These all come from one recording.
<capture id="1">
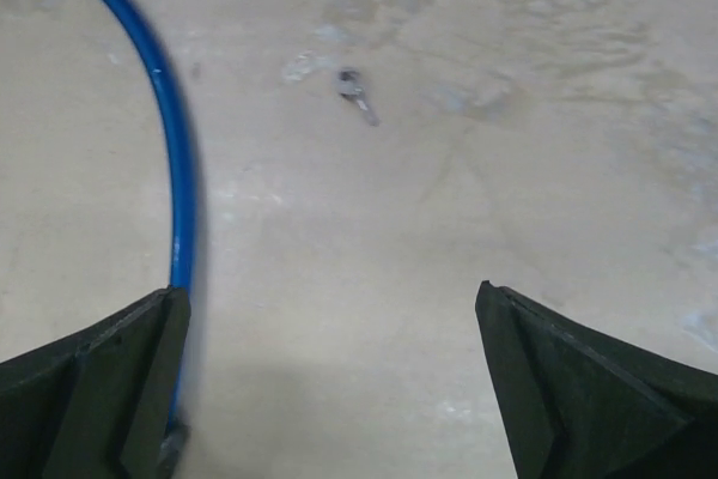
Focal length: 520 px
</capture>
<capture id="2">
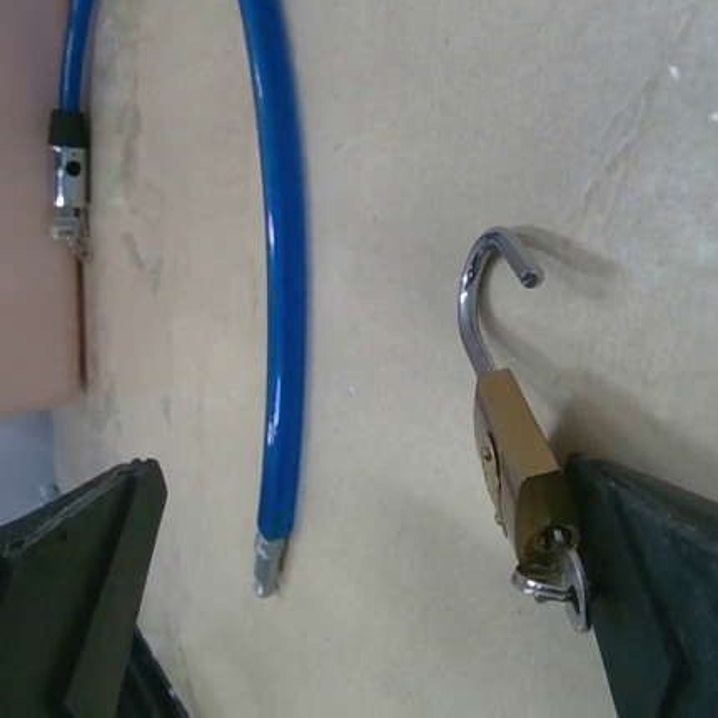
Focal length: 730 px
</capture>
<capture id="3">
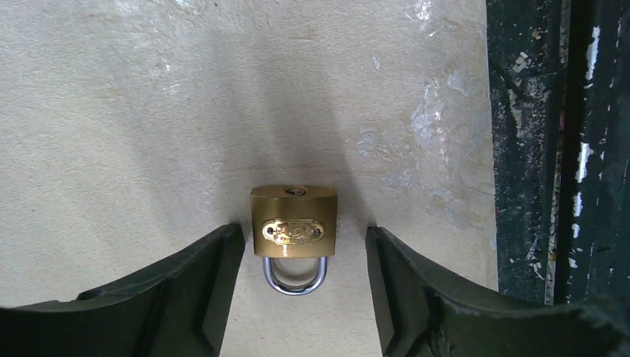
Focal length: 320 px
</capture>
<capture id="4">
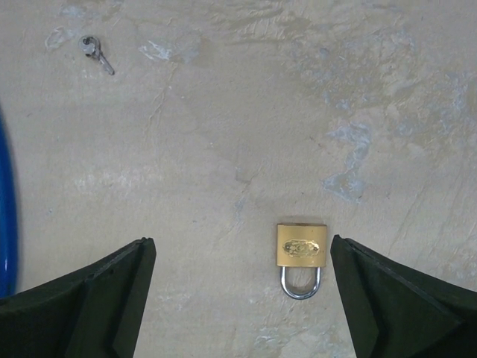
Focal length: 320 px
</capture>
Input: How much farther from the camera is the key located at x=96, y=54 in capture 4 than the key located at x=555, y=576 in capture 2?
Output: 10.4 cm
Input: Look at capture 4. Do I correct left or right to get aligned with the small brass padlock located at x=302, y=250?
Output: right
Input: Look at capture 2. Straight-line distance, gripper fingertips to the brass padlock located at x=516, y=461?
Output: about 3.1 cm
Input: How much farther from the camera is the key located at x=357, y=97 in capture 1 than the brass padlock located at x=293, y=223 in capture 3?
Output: 14.5 cm
